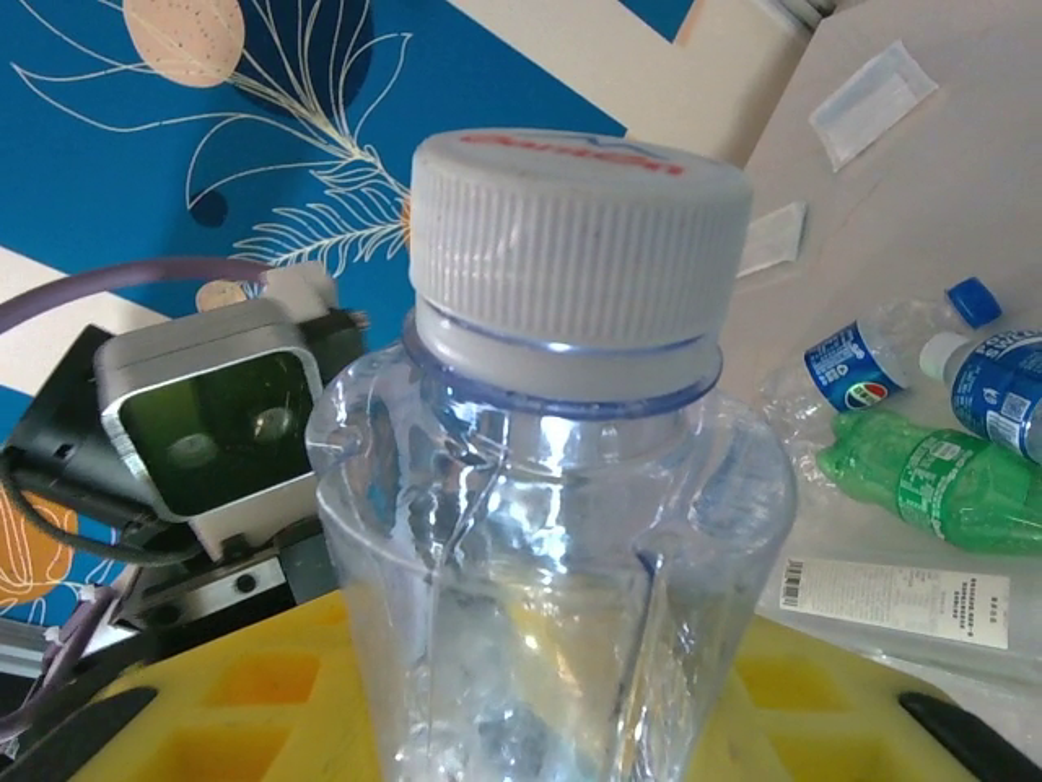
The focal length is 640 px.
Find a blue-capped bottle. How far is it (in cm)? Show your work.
Position in the image: (866, 362)
Endpoints: (852, 322), (903, 388)
Span in pixels = sqrt((903 - 852)**2 + (388 - 322)**2) = 83 px
Real span ~ 5.4 cm
Depth = focal length * real span / span in pixels = 640 * 5.4 / 83 = 41.6 cm
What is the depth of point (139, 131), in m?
0.588
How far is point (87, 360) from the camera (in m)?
0.202
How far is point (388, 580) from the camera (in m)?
0.066
